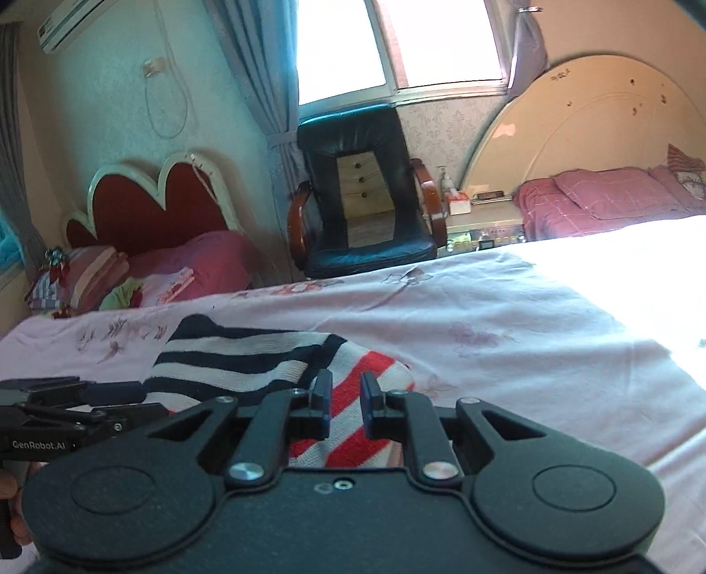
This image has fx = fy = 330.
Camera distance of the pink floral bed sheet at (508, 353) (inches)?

Roughly 9.6 in.

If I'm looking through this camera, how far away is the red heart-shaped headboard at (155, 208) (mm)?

Around 1572 mm.

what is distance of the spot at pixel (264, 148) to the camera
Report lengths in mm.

I'd say 1441 mm.

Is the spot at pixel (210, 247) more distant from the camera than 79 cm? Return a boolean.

True

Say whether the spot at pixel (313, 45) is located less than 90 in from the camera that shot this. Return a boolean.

True

